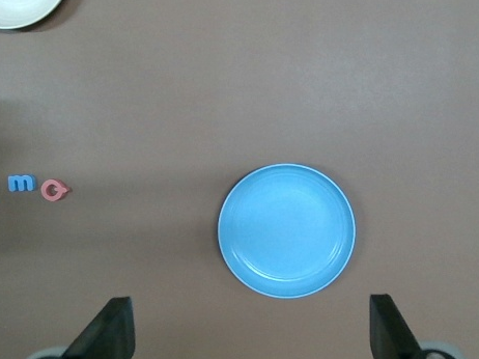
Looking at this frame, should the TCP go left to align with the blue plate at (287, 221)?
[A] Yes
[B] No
[B] No
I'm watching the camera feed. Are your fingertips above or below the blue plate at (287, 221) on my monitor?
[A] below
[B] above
[A] below
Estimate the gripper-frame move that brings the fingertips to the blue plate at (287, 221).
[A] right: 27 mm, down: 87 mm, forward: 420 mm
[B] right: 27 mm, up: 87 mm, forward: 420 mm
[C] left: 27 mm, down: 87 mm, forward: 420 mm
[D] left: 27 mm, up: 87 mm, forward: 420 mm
[A] right: 27 mm, down: 87 mm, forward: 420 mm
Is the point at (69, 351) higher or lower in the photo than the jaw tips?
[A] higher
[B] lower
[B] lower
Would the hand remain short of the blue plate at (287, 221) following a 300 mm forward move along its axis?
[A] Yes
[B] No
[A] Yes
